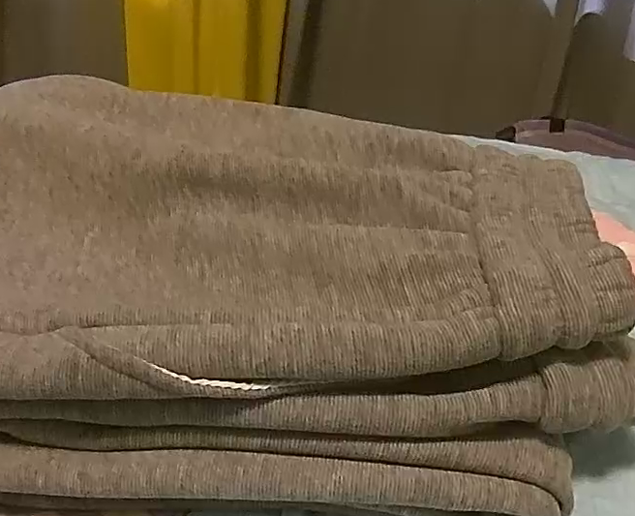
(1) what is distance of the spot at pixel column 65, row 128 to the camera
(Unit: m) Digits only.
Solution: 0.327
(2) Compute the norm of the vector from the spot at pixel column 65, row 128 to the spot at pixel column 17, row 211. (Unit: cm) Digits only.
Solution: 4.5
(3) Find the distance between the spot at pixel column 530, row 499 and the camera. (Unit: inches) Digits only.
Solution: 8.6
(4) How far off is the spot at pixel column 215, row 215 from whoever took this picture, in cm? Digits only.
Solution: 29.9
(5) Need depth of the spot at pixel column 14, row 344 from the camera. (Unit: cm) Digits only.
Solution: 21.7
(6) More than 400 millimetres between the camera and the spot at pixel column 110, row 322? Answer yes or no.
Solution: No
